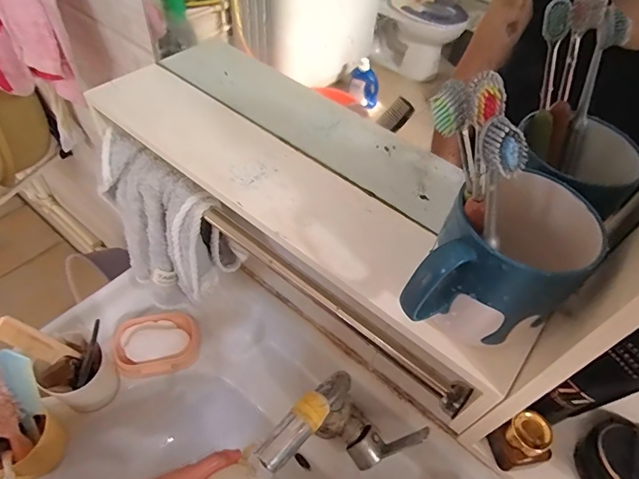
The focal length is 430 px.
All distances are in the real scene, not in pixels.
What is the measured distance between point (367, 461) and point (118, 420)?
37.5 cm

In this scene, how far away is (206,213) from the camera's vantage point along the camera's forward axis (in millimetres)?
468

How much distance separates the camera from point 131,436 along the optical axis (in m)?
0.636

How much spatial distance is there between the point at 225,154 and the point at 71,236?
1337 millimetres

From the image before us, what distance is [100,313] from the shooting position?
0.690 m

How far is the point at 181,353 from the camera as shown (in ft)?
2.162

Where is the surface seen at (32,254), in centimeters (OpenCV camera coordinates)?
(-116.3, 6.1, 173.6)

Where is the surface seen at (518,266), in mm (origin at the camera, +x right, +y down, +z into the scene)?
(107, 15, 231)

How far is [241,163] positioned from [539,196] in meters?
0.262

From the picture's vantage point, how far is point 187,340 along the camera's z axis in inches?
26.43

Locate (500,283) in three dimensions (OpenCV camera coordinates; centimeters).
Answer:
(10.2, 2.5, 24.2)

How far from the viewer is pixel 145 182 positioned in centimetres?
48.4

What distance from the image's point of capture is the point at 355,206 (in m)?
0.387

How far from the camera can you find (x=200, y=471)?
47.9cm

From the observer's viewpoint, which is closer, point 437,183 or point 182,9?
point 437,183

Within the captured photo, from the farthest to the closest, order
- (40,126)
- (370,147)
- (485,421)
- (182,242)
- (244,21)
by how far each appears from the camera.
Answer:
(244,21) → (40,126) → (182,242) → (370,147) → (485,421)

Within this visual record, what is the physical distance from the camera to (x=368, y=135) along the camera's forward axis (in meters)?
0.410

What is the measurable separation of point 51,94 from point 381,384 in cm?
73.9

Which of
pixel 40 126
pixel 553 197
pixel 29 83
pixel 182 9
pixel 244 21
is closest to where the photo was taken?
pixel 553 197

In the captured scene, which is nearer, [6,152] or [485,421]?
[485,421]

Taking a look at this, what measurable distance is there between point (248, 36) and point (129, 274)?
7.149 feet

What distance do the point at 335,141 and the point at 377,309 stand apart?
190mm

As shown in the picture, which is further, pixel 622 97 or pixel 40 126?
pixel 40 126
